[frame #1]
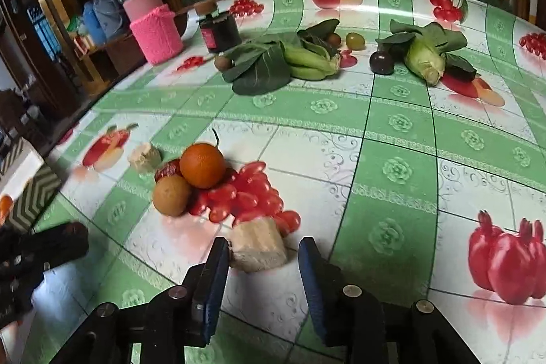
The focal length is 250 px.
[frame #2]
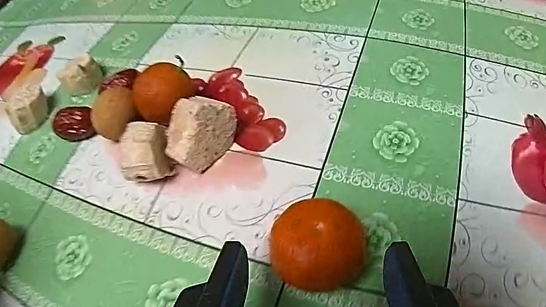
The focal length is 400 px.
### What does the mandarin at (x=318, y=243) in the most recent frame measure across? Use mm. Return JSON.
{"result_mm": 33}

